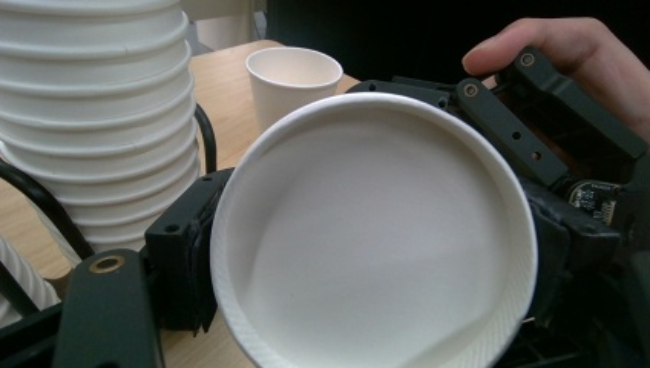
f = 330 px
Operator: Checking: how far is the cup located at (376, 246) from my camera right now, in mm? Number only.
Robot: 79
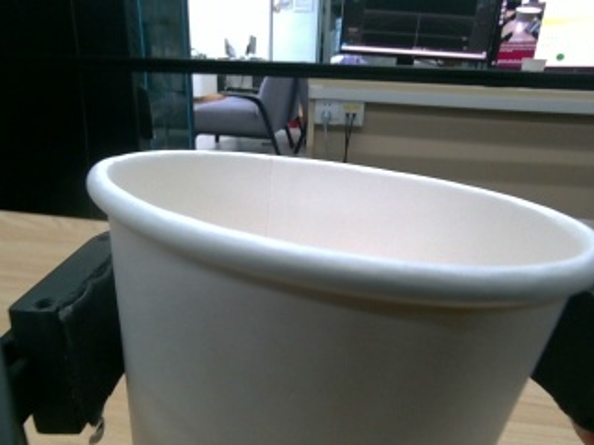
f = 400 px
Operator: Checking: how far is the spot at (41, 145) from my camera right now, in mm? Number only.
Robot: 1278
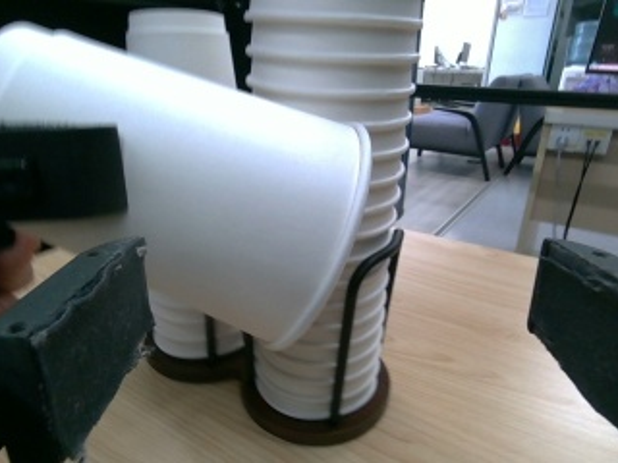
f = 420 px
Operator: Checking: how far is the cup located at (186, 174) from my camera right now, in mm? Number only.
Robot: 116
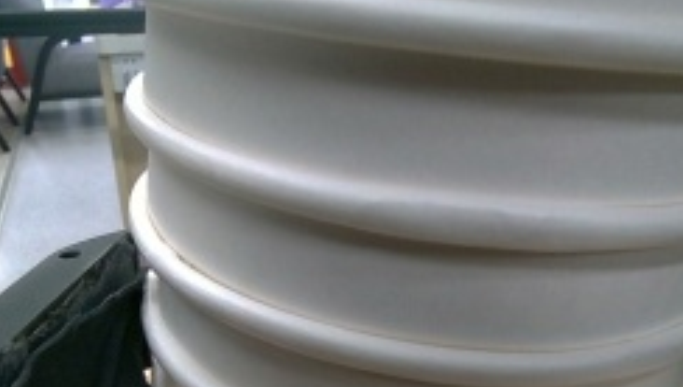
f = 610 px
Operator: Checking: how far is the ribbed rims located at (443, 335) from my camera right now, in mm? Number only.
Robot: 50
